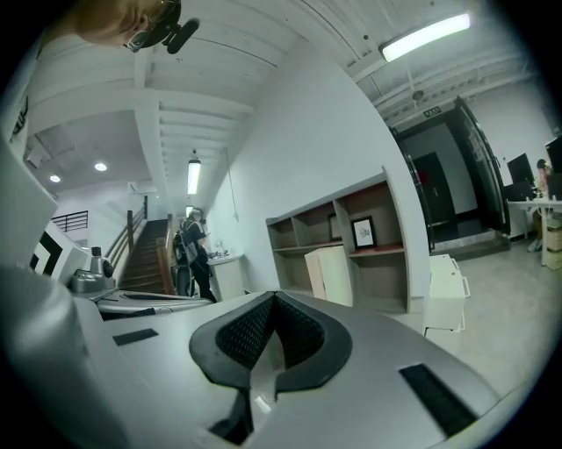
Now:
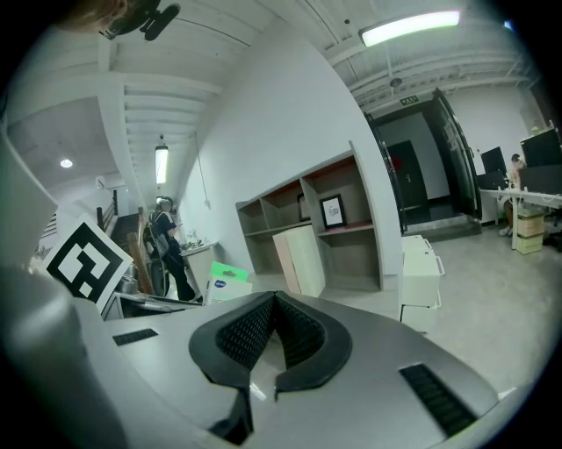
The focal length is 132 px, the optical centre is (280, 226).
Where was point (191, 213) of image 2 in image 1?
[220, 224]
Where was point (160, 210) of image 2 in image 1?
[191, 219]
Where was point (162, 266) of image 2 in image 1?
[190, 272]
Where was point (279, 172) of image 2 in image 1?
[310, 191]
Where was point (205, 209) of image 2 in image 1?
[234, 221]
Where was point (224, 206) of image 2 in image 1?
[253, 220]
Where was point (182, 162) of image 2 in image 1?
[212, 176]
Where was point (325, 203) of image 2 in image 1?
[356, 224]
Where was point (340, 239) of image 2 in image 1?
[370, 261]
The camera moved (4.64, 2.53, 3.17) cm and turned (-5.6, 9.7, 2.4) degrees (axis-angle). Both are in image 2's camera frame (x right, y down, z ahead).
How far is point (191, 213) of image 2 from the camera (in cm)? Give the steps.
In image 1: (220, 224)
Lens distortion: too large to triangulate
Depth ≈ 217.7 cm
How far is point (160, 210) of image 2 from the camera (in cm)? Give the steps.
In image 1: (191, 219)
Lens distortion: too large to triangulate
Depth ≈ 114.0 cm
